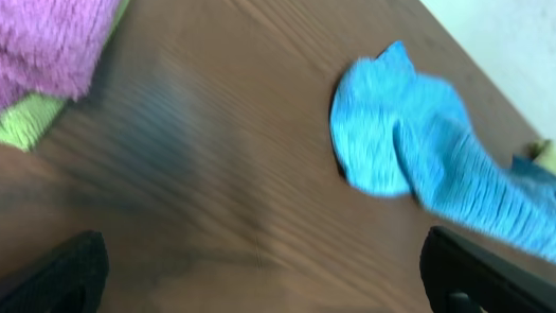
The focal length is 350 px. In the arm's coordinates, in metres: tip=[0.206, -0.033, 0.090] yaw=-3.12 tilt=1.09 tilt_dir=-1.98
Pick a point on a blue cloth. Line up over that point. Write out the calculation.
Blue cloth: pixel (409, 149)
Going straight down, the gripper lands at: (122, 266)
Error right in the picture ≈ 0.242 m
Error up in the picture ≈ 0.117 m
Picture right, in the arm's axes = (cos(yaw), sin(yaw)) = (cos(-3.12), sin(-3.12)) = (-1.000, -0.022)
Picture up, in the arm's axes = (-sin(yaw), cos(yaw)) = (0.022, -1.000)
Move = error right × picture right + error up × picture up = 0.242 × (-1.000, -0.022) + 0.117 × (0.022, -1.000) = (-0.239, -0.122) m
Goal = tip + move = (0.206, -0.033) + (-0.239, -0.122) = (-0.033, -0.155) m
Distance to move = √((-0.239)² + (-0.122)²) = 0.268 m
Lined up already (within 0.02 m)? 0.268 ≥ 0.02, so no
